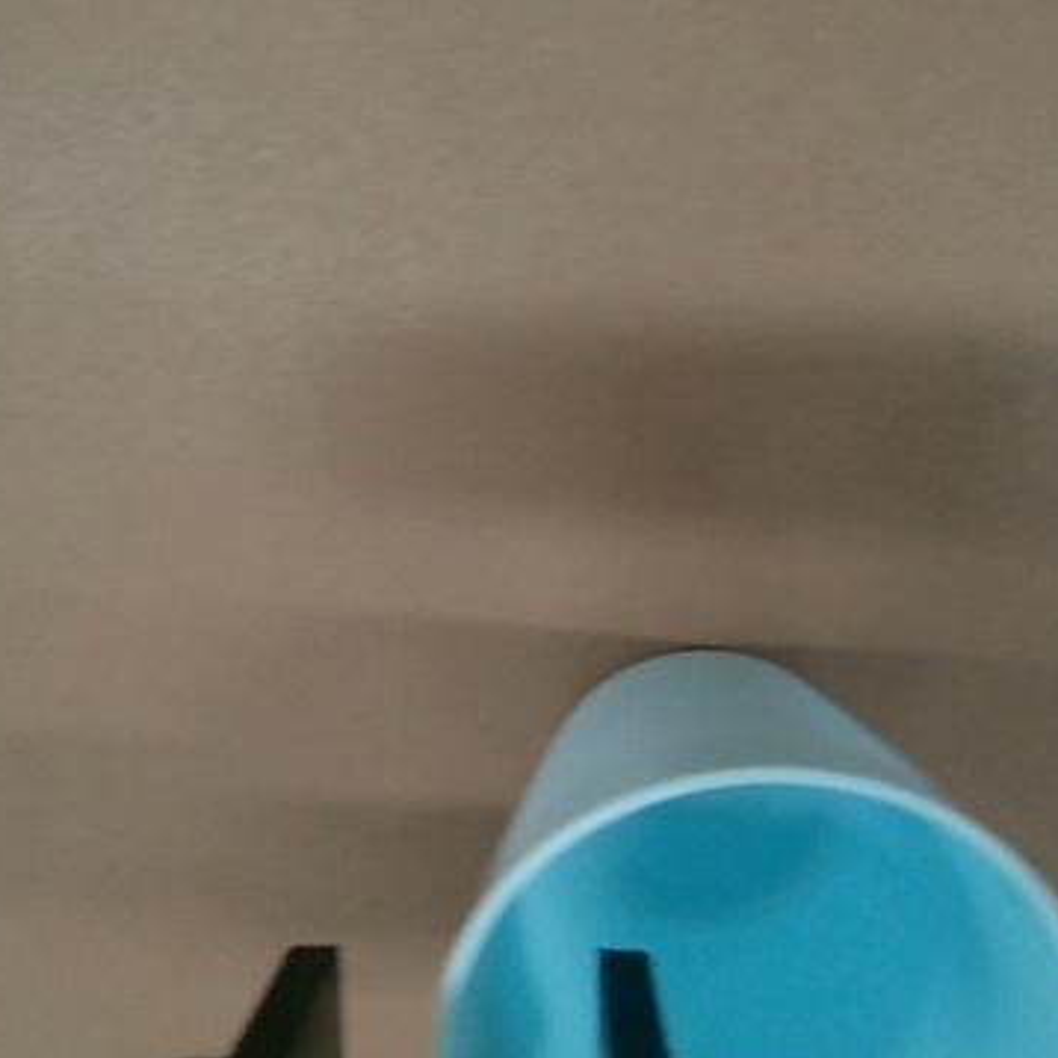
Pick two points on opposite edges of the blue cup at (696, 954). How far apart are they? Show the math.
Actual size ~ 7.2 cm
Edges: (442, 1001), (1049, 889)
Size in the image = sqrt((1049 - 442)**2 + (1001 - 889)**2) = 617 px
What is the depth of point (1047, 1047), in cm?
14.0
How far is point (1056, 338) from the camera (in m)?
0.189
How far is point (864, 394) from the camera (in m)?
0.192
